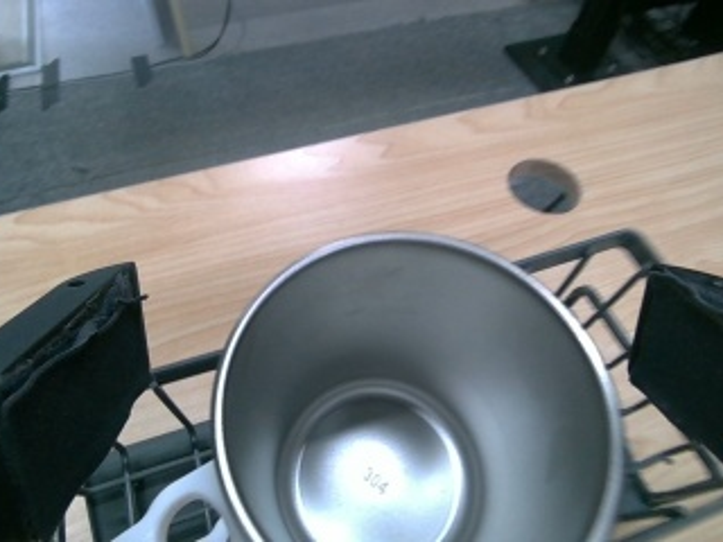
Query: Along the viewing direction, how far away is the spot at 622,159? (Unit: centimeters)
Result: I'd say 36.0 cm.
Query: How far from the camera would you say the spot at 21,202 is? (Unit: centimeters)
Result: Somewhere near 114.2 cm.
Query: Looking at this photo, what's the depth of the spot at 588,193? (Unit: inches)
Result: About 13.4 in from the camera.
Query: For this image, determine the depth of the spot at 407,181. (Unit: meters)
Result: Close to 0.339 m.
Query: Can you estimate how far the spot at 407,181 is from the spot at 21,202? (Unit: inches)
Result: It comes to 46.4 in.
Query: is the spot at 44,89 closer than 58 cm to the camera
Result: No
